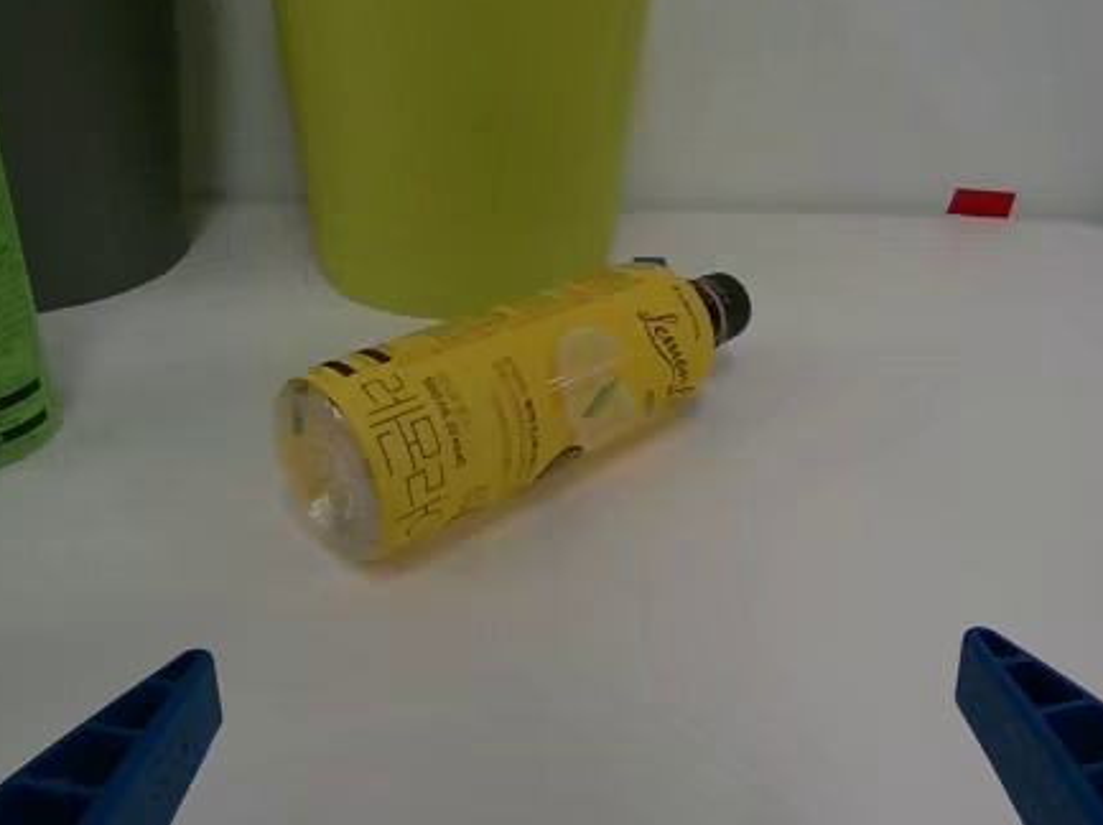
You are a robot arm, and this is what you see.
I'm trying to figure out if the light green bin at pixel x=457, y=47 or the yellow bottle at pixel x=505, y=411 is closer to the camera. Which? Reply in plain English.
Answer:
The yellow bottle sits closer.
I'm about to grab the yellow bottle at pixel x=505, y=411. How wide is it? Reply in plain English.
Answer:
Just about 0.059 m.
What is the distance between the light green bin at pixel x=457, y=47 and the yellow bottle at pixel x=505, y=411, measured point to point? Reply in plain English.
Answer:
That's roughly 0.179 m.
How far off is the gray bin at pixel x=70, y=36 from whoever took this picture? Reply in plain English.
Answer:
The camera is 0.429 m from the gray bin at pixel x=70, y=36.
